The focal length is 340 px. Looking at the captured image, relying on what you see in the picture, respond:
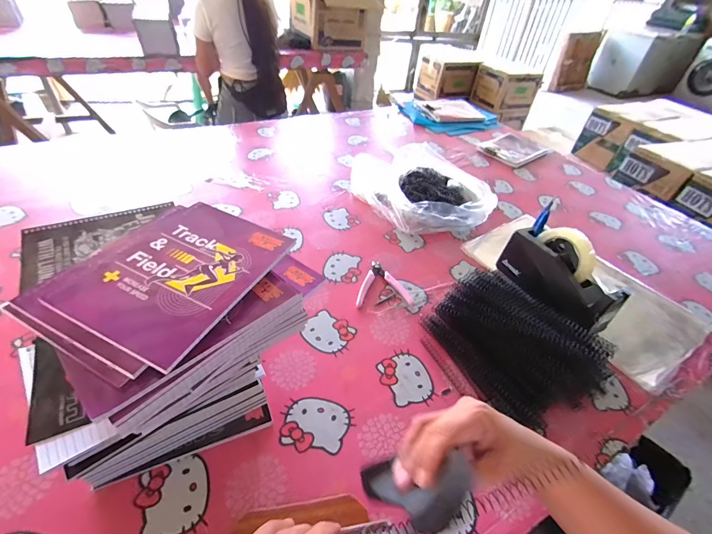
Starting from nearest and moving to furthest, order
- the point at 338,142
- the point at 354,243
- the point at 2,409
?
the point at 2,409 < the point at 354,243 < the point at 338,142

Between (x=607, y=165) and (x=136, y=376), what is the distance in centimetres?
256.0

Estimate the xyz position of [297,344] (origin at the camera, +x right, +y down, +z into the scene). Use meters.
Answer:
(-0.092, 0.122, 0.532)

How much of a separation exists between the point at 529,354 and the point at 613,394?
167 millimetres

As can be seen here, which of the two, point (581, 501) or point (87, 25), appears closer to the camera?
point (581, 501)

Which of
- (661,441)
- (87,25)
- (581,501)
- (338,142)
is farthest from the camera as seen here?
(87,25)

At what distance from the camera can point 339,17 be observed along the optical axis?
1.880m

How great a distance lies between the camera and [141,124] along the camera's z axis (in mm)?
2102

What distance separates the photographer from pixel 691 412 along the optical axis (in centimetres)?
137.4

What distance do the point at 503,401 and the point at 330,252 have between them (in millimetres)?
401

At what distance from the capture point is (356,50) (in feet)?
6.597

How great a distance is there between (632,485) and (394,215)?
95.0 cm

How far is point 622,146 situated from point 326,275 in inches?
83.82

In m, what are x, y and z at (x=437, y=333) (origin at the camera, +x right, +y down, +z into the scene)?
(0.133, 0.108, 0.555)

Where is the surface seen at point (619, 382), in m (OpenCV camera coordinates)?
(0.413, 0.181, 0.537)

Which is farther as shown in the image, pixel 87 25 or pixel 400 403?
pixel 87 25

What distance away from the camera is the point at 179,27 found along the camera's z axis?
1.907 m

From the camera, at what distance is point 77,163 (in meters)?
0.882

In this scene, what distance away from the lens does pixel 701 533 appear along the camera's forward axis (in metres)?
1.223

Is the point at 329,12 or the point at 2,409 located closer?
the point at 2,409

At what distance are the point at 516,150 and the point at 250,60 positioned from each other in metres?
1.158

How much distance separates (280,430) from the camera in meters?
0.435

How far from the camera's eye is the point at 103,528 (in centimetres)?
35.0
